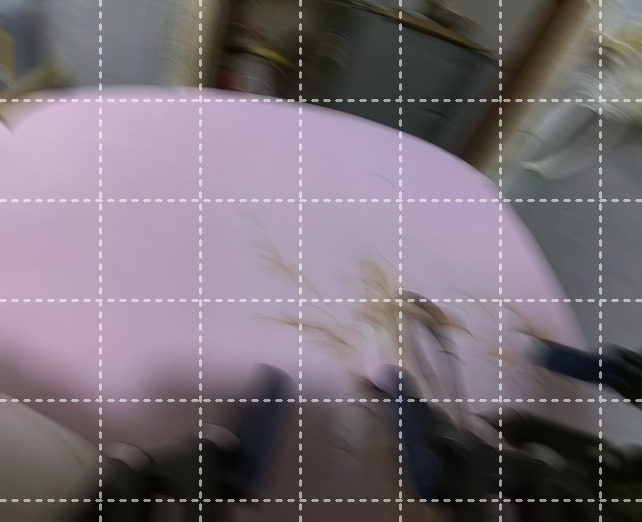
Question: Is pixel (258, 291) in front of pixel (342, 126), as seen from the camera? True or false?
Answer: true

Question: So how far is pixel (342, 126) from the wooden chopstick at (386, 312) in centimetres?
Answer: 16.9 centimeters

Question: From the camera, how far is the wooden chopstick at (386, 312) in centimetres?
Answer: 16.2 centimeters

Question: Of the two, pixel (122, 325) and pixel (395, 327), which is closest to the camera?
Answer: pixel (122, 325)

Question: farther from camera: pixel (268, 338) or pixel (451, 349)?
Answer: pixel (451, 349)

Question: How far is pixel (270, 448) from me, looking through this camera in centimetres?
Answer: 7.9 centimeters

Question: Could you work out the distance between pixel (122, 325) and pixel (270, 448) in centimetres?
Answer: 8.6 centimeters

